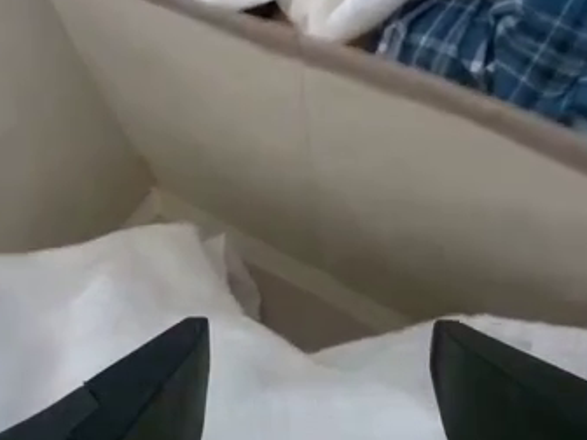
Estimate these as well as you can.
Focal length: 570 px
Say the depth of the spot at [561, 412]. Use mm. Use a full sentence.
Seen from the camera, the spot at [561, 412] lies at a depth of 69 mm.
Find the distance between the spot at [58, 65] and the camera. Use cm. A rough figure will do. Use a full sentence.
Along the camera's viewing axis, the spot at [58, 65] is 29 cm out.
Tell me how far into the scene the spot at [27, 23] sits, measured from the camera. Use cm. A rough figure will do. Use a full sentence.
The spot at [27, 23] appears at a camera distance of 26 cm.
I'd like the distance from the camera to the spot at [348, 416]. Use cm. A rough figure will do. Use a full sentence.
In camera coordinates, the spot at [348, 416] has a depth of 15 cm.
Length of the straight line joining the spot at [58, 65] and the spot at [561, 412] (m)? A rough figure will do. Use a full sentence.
The spot at [58, 65] and the spot at [561, 412] sit about 0.28 m from each other.
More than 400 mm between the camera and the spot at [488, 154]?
No.
